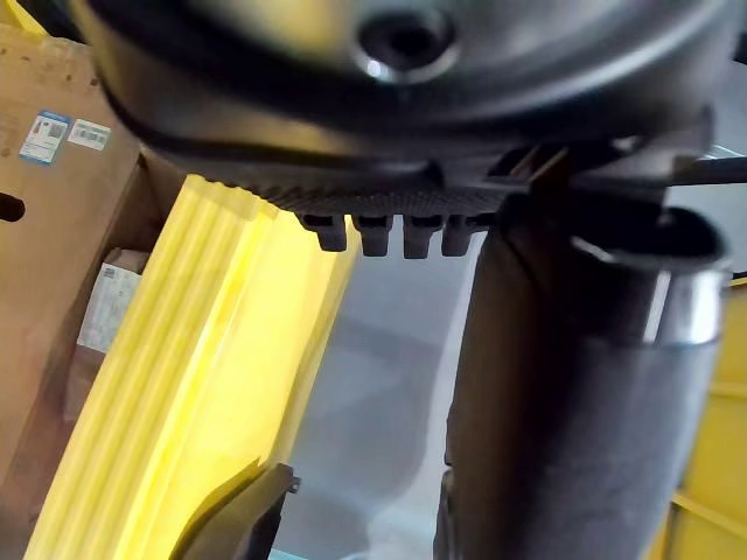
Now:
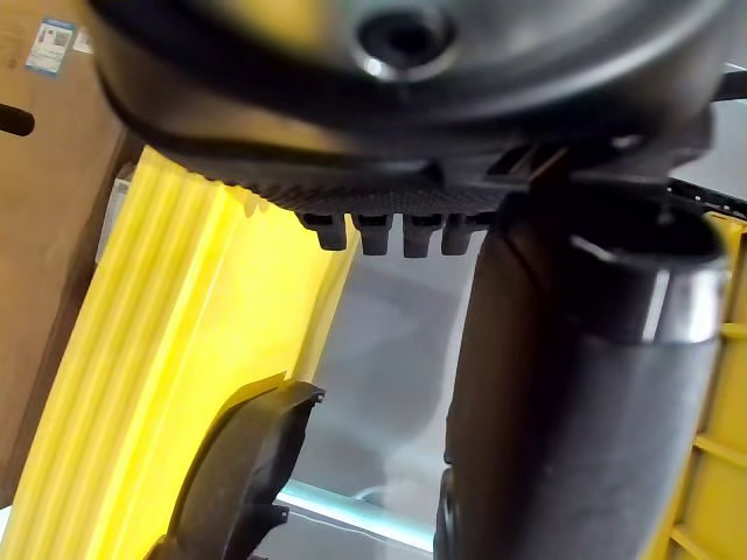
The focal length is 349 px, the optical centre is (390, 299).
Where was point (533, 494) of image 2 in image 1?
on the gripper
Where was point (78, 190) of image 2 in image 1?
[65, 273]
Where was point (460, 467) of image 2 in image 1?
on the gripper
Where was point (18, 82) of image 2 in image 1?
[10, 169]
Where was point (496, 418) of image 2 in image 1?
on the gripper
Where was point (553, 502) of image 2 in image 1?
on the gripper
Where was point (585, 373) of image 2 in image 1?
on the gripper
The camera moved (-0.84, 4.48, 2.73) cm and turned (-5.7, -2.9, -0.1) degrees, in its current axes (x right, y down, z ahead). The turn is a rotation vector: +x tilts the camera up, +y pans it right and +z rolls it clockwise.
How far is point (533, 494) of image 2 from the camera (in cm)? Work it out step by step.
In image 1: it moves with the camera, so can't triangulate
Estimated depth: about 5.3 cm
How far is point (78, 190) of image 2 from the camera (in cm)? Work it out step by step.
In image 1: (65, 273)
Lens distortion: small
With the camera's turn undone = (65, 273) rotated by (5.7, 2.9, 0.1) degrees = (93, 239)
Shift in y = 239 - 190 = 49 px
Pixels from centre = 239 - 299 = -60 px
Depth = (focal length * move down - pixels from centre * move ahead) / shift = (349 * 4.48 - (-60) * 2.73) / 49 = (1563.52 - (-163.8)) / 49 = 1727.32 / 49 = 35.3 cm
